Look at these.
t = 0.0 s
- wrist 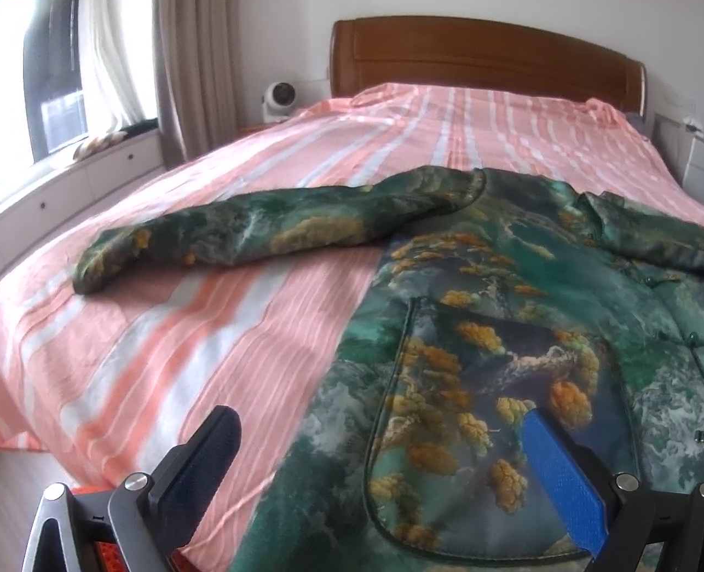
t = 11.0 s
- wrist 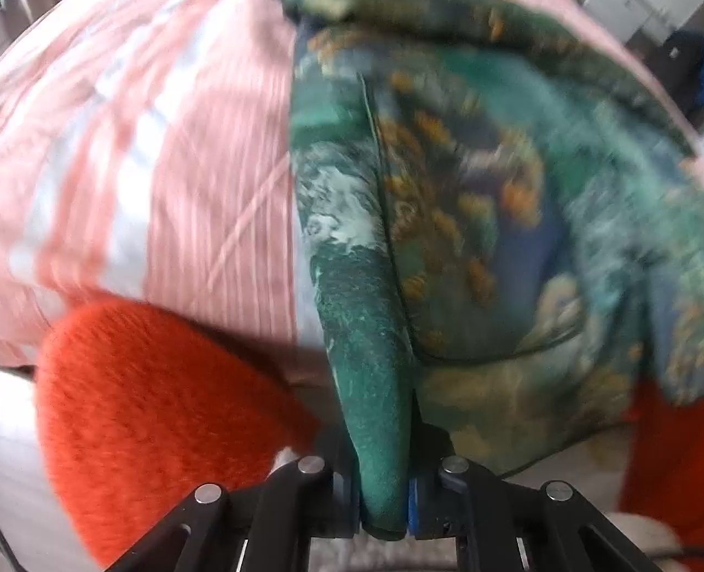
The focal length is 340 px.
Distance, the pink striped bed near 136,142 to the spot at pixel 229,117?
It comes to 6.5 cm.
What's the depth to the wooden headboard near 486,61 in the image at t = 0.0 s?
Roughly 144.0 cm.
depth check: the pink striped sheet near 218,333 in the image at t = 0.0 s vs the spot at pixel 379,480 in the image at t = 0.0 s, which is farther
The pink striped sheet near 218,333 in the image at t = 0.0 s is further.
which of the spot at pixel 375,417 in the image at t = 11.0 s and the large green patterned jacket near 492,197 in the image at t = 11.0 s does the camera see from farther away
The large green patterned jacket near 492,197 in the image at t = 11.0 s is further.
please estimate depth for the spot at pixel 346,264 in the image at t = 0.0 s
Approximately 29.6 cm.
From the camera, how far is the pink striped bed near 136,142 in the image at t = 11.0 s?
Close to 17.6 cm.
